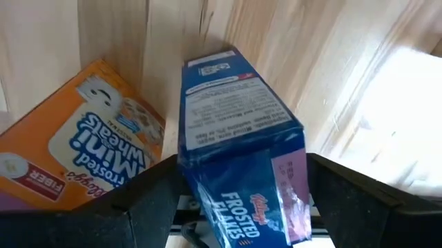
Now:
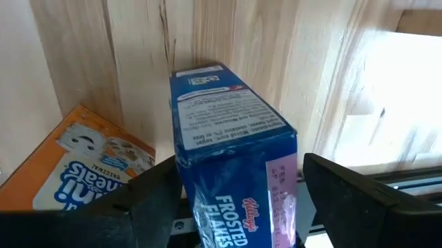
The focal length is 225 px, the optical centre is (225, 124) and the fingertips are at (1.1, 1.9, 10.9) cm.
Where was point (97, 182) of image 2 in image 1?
[110, 138]
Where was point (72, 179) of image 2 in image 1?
[88, 130]
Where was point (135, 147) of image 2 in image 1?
[148, 114]
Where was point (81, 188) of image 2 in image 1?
[95, 140]
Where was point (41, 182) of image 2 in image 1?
[58, 125]
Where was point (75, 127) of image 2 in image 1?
[95, 79]
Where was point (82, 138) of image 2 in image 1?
[100, 92]
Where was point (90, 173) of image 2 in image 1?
[105, 128]
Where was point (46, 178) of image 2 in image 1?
[63, 122]
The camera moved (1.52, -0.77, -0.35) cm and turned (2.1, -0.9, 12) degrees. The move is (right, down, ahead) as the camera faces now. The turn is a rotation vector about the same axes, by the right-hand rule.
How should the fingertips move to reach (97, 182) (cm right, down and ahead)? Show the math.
In image 1: (110, 138)
Lens distortion: small
With the camera's turn undone = (110, 138) rotated by (-2.1, 0.9, -12) degrees = (120, 169)
Disparity in x = 120 - 97 = 23 px
Pixels from centre = 120 - 225 = -105 px
Depth = (focal length * move right - pixels from centre * move ahead) / disparity = (225 * 1.52 - (-105) * (-0.35)) / 23 = (342 - 36.75) / 23 = 305.25 / 23 = 13.3 cm
Right of the camera ≈ -7.7 cm
Down from the camera ≈ 3.5 cm
Offset = (right, down, depth) - fingertips = (-7.7, 3.5, 13.3) - (1.1, 1.9, 10.9) = (-8.8, 1.6, 2.4) cm
Would the fingertips close on that exact spot? no
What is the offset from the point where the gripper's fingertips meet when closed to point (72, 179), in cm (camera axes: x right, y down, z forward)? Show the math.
In image 1: (88, 130)
Lens distortion: small
With the camera's turn undone = (88, 130) rotated by (-2.1, 0.9, -12) degrees = (97, 166)
Disparity in x = 97 - 72 = 25 px
Pixels from centre = 97 - 225 = -128 px
Depth = (focal length * move right - pixels from centre * move ahead) / disparity = (225 * 1.52 - (-128) * (-0.35)) / 25 = (342 - 44.8) / 25 = 297.2 / 25 = 11.9 cm
Right of the camera = (x - centre x) * depth / focal length = (72 - 225) * 11.9 / 225 = -8.1 cm
Down from the camera = (y - centre y) * depth / focal length = (179 - 124) * 11.9 / 225 = 2.9 cm
Offset = (right, down, depth) - fingertips = (-8.1, 2.9, 11.9) - (1.1, 1.9, 10.9) = (-9.2, 1.0, 1.0) cm
Would the fingertips close on that exact spot? no
